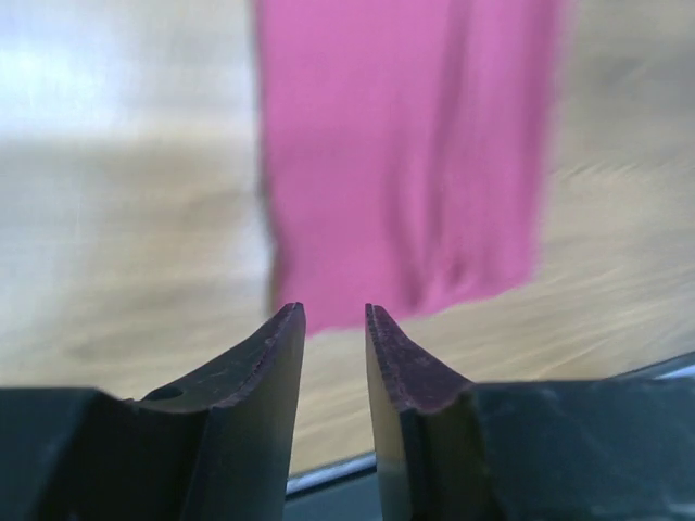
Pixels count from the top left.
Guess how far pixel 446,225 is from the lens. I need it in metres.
About 0.248 metres
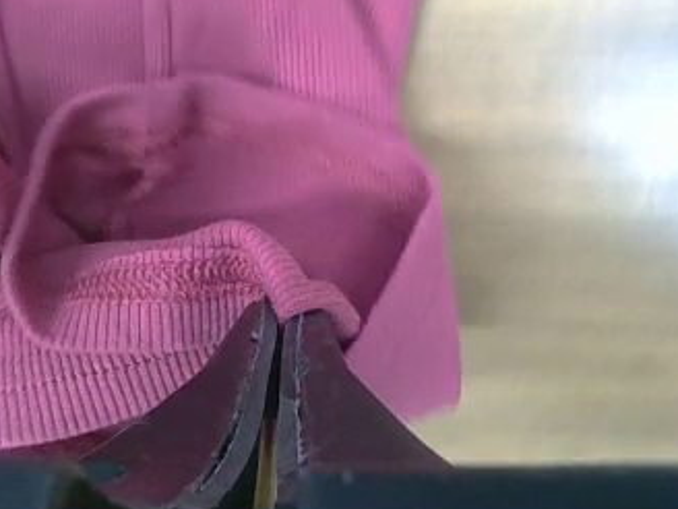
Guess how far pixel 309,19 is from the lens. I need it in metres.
About 0.179 metres
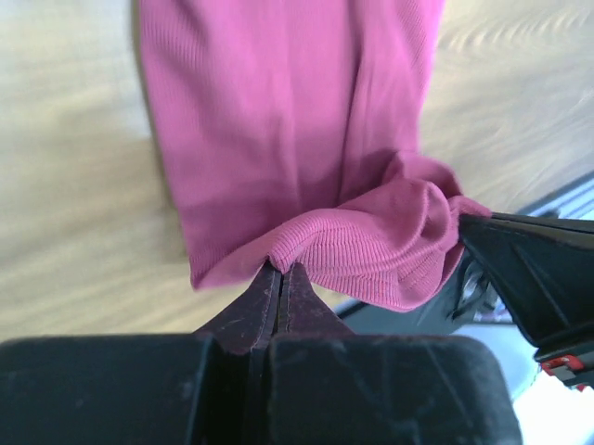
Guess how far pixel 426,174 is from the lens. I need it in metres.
About 0.235 metres
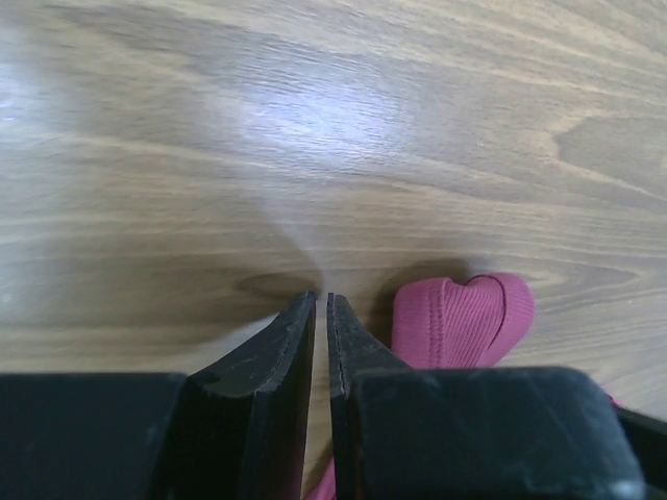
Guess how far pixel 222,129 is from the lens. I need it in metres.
About 0.121 metres
